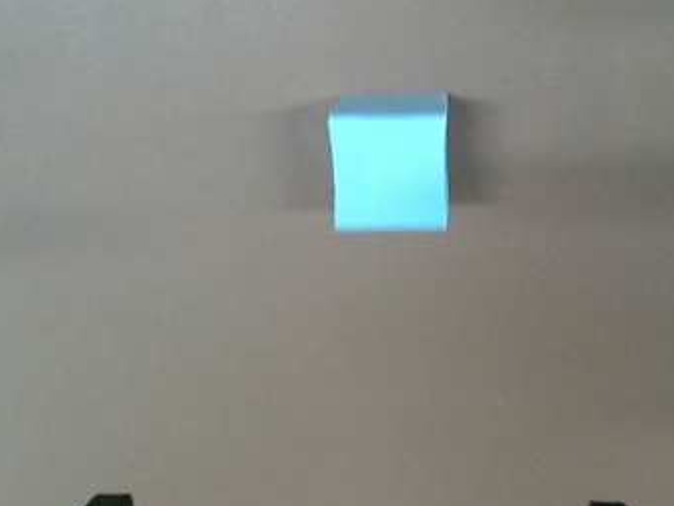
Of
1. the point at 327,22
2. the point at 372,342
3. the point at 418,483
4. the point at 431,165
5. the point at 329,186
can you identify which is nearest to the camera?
the point at 431,165

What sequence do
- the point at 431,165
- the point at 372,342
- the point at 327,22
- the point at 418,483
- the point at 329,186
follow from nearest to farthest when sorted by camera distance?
1. the point at 431,165
2. the point at 327,22
3. the point at 329,186
4. the point at 372,342
5. the point at 418,483

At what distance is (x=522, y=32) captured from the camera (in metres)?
0.414

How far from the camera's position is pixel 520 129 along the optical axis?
1.421 ft

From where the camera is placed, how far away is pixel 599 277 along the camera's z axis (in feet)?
1.501

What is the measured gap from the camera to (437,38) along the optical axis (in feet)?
1.383

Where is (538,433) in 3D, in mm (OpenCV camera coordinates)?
(135, 121, 502)

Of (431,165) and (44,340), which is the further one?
(44,340)

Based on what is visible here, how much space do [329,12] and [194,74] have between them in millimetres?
85

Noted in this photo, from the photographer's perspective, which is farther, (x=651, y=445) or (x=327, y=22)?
(x=651, y=445)

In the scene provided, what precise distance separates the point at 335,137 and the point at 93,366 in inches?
9.81

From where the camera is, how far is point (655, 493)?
1.663 ft

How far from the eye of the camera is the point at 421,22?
1.377 feet

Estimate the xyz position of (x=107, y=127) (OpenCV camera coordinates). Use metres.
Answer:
(-0.134, -0.074, 0.465)

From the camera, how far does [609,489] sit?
0.510m

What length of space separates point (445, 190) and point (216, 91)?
0.149 m

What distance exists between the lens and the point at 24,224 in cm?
49.5

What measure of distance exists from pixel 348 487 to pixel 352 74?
283 millimetres

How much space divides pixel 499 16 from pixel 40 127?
0.902 feet

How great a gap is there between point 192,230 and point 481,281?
7.11 inches

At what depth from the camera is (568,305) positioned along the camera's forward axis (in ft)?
1.531

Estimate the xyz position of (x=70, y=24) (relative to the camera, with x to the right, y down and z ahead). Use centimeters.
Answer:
(-14.9, -12.9, 44.6)

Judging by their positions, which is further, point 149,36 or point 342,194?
point 149,36
